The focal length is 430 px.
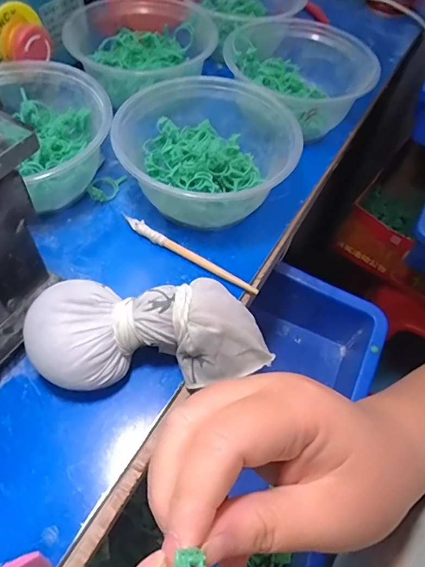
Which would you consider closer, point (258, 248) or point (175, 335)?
point (175, 335)

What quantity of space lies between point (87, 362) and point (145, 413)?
0.166 ft

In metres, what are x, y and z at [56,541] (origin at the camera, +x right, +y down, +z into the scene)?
(-0.079, 0.131, 0.217)

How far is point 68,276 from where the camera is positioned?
0.31 m

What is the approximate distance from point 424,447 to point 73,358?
178mm

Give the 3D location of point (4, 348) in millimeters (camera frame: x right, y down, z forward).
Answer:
(-126, 39, 258)

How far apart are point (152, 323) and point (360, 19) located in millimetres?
507

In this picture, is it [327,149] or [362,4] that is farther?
[362,4]

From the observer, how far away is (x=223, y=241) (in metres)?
0.33

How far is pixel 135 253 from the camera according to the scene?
0.32 meters

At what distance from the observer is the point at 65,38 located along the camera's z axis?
0.37m

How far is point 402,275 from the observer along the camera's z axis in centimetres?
63.6

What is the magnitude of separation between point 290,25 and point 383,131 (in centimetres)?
40.5

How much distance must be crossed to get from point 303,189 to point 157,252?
0.14m

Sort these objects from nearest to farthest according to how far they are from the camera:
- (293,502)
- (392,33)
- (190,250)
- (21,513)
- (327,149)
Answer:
1. (293,502)
2. (21,513)
3. (190,250)
4. (327,149)
5. (392,33)

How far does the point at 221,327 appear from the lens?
0.25m

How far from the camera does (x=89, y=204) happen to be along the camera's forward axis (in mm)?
346

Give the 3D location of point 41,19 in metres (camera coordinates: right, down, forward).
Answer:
(-0.149, -0.229, 0.369)

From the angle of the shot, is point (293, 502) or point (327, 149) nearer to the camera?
point (293, 502)

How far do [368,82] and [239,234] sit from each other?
0.612ft

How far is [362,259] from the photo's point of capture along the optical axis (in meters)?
0.67

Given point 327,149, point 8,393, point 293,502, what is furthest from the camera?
point 327,149

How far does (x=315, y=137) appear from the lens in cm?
40.2
